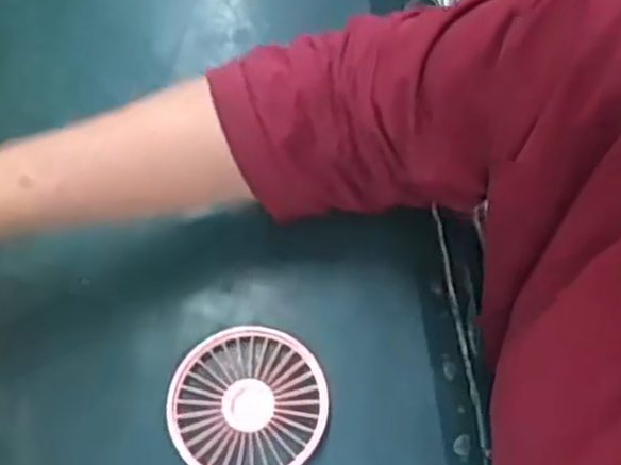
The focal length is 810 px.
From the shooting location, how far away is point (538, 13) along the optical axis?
30.0 centimetres

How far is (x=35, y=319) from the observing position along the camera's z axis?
1.612ft

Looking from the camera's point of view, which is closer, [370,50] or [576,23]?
[576,23]

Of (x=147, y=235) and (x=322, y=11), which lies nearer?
(x=147, y=235)

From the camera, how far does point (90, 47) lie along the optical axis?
574mm

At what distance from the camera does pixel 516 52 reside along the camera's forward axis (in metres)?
0.31

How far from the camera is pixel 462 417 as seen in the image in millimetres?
470

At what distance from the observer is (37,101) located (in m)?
0.56

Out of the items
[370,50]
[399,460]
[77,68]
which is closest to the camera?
[370,50]

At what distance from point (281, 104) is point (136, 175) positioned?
0.08 m

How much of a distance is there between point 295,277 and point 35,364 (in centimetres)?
16.0

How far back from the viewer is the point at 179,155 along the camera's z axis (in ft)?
1.42

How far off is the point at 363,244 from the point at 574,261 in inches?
8.33

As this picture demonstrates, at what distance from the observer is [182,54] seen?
0.58m

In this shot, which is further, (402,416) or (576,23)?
(402,416)

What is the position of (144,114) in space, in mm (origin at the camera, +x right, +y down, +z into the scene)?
(-86, -62, 427)

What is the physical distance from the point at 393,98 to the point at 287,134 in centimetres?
6.9

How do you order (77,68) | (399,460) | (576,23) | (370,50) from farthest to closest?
(77,68)
(399,460)
(370,50)
(576,23)

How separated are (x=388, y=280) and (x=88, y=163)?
194 mm

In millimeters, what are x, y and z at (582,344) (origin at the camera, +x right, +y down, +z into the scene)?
(105, 43, 307)

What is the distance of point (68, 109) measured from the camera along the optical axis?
55.7 cm

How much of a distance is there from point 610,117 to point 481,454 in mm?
253

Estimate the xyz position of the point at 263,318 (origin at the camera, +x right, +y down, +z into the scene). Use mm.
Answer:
(-28, 52, 496)
